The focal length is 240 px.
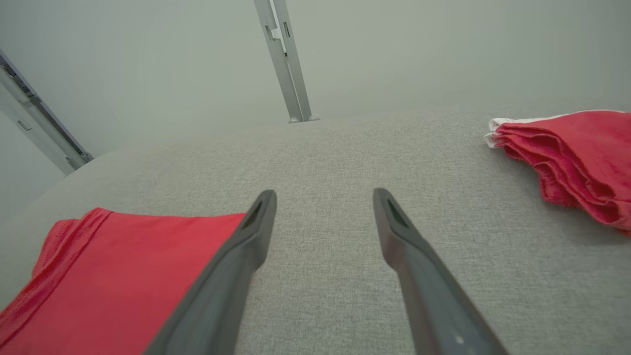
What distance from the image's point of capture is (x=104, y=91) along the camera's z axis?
0.854m

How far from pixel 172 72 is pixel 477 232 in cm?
90.2

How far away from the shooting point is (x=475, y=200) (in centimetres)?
22.6

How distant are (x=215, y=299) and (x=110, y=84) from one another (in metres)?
1.097

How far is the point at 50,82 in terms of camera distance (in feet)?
2.839

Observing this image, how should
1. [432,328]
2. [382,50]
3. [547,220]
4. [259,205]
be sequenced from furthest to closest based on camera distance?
[382,50], [547,220], [259,205], [432,328]

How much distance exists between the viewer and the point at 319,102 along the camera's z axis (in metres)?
0.748

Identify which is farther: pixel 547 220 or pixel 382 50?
pixel 382 50

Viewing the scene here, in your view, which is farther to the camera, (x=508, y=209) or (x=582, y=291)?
(x=508, y=209)

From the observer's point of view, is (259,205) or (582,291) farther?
(582,291)

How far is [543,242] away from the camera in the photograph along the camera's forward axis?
18.4cm

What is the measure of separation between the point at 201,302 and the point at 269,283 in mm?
160

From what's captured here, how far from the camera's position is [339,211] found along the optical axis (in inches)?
9.79

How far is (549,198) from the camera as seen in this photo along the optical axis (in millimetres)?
197

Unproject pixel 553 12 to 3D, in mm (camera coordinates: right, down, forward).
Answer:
(524, -361, 504)

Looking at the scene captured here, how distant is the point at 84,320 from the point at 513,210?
37.1cm

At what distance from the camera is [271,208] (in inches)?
3.86

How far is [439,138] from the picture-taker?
1.031ft

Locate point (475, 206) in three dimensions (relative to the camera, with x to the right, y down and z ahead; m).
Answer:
(0.147, 0.028, 0.221)

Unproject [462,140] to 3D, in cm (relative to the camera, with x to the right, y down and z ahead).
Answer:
(18.3, -4.4, 30.1)

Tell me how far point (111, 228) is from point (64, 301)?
0.073m

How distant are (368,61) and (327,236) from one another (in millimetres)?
567

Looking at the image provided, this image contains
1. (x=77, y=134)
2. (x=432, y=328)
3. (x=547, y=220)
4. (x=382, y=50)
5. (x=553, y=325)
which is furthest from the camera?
(x=77, y=134)
